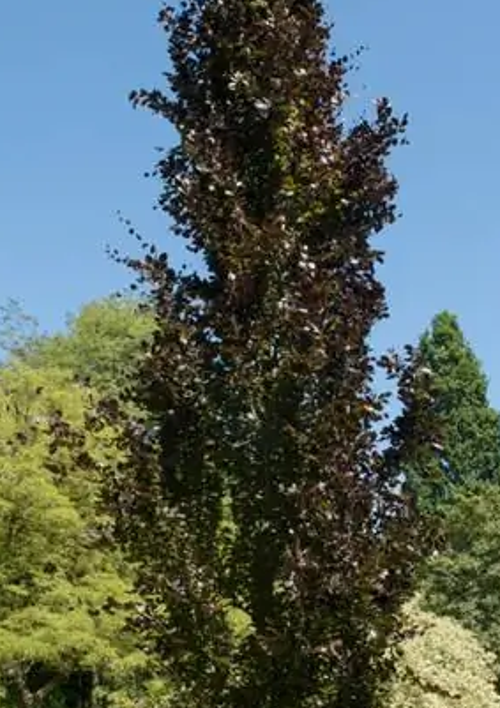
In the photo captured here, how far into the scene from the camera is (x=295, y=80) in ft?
41.4

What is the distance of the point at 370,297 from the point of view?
12640mm

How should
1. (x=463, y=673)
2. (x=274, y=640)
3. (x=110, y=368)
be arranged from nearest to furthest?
1. (x=274, y=640)
2. (x=463, y=673)
3. (x=110, y=368)

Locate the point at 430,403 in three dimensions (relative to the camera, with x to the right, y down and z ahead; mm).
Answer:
(2220, 606, 11921)

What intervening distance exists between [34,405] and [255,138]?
1560 centimetres

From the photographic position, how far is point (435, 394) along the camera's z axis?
12029 mm

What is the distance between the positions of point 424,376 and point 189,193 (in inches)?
149

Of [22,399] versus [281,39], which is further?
[22,399]

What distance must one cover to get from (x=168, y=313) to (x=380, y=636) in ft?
15.6

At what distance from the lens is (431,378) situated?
1194 centimetres

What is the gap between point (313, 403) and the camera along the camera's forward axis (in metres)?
12.0

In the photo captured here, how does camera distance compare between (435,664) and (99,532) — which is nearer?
(99,532)

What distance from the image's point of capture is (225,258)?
39.8 ft

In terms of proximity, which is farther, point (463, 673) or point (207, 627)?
point (463, 673)

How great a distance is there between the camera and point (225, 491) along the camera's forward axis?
12.5m

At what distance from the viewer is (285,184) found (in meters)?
12.4

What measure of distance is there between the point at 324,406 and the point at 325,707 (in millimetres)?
3546

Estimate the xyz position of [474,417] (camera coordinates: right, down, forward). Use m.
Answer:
(10.70, 3.02, 46.15)

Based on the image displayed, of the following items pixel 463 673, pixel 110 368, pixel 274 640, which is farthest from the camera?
pixel 110 368

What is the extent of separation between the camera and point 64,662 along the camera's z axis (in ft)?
75.7

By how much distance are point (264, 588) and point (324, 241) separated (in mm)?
4543

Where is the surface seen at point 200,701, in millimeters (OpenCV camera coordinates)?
(-576, 4056, 11349)

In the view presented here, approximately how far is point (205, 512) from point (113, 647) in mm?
11832
